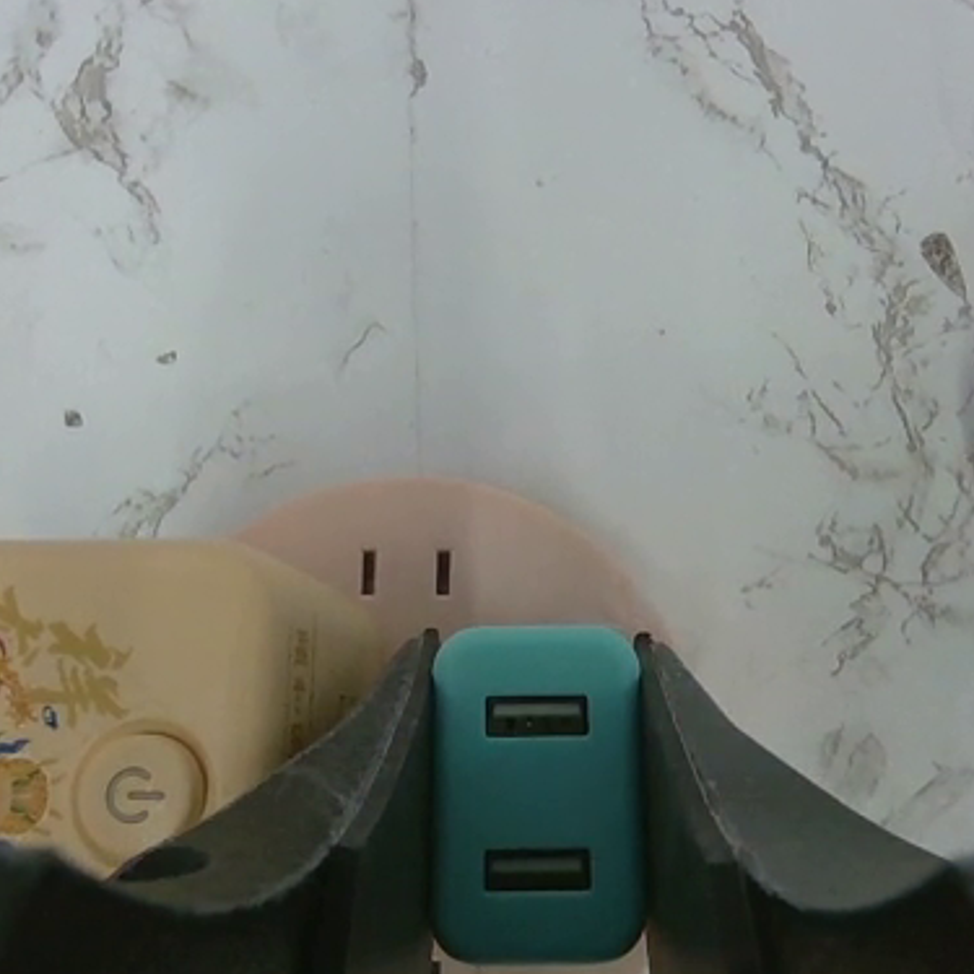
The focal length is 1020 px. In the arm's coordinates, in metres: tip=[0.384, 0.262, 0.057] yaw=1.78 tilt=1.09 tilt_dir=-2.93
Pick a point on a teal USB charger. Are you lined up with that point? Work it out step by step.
Teal USB charger: at (538, 842)
Going straight down, the gripper lands at: (540, 668)
Error right in the picture ≈ 0.000 m
Error up in the picture ≈ -0.023 m
Picture right, in the arm's axes = (cos(yaw), sin(yaw)) = (cos(1.78), sin(1.78)) = (-0.208, 0.978)
Picture up, in the arm's axes = (-sin(yaw), cos(yaw)) = (-0.978, -0.208)
Move = error right × picture right + error up × picture up = 0.000 × (-0.208, 0.978) + (-0.023) × (-0.978, -0.208) = (0.022, 0.005) m
Target = tip + move = (0.384, 0.262) + (0.022, 0.005) = (0.406, 0.267) m
Length of the move = √(0.022² + 0.005²) = 0.023 m
Lined up (within 0.02 m)? 0.023 ≥ 0.02, so no
